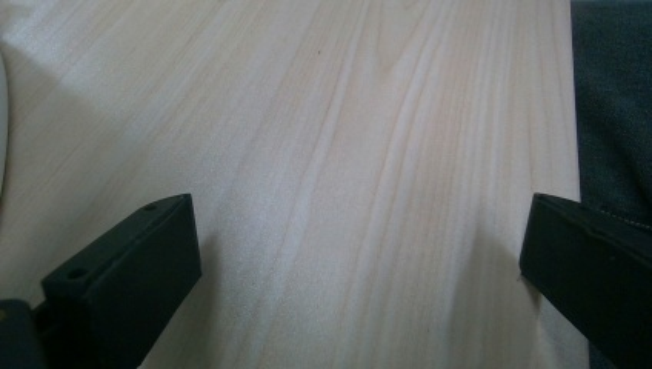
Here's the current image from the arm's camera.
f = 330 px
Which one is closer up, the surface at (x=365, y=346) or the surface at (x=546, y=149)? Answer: the surface at (x=365, y=346)
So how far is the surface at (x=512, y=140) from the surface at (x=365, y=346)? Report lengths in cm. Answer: 8.9 centimetres
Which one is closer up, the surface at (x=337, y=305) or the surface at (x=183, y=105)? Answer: the surface at (x=337, y=305)
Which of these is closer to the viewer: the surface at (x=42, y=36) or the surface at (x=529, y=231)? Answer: the surface at (x=529, y=231)
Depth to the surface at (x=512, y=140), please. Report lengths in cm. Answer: 12.2 centimetres
